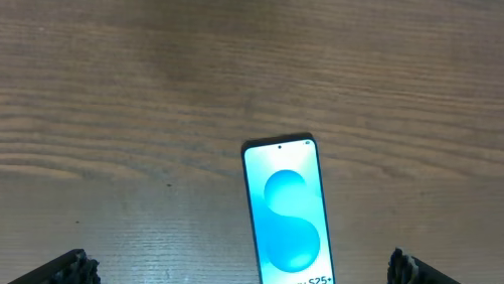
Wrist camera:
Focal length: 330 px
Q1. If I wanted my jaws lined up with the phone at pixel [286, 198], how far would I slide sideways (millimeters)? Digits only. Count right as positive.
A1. 40

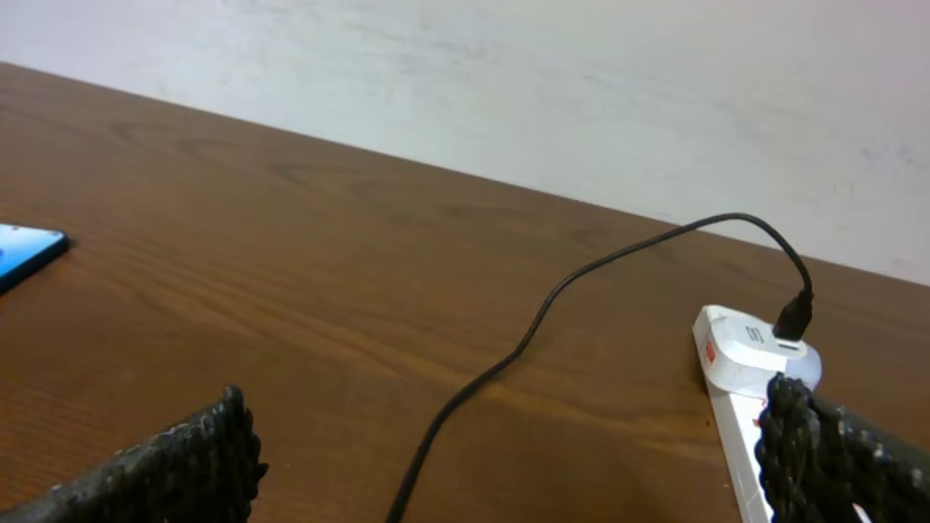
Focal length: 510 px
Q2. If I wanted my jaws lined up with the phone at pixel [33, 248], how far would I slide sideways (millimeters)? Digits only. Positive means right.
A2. -334

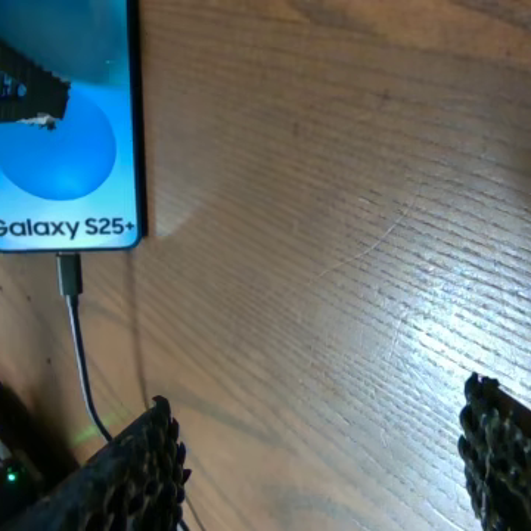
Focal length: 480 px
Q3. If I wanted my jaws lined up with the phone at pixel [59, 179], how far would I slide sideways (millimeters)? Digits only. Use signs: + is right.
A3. -120

